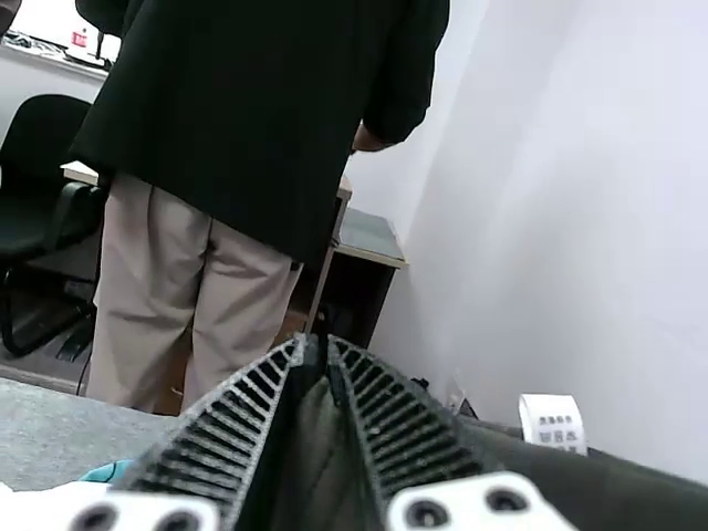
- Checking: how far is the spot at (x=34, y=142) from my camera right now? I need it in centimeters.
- The spot at (x=34, y=142) sits about 184.2 cm away.
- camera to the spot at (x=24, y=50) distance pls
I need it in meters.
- It's 1.869 m away.
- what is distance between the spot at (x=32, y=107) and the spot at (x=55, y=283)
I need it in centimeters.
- Around 64.2 cm, point to point.
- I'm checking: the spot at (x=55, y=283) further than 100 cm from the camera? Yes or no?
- yes
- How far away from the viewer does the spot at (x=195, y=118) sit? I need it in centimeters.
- About 77.6 cm.
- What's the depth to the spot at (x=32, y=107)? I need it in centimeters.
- Roughly 182.8 cm.
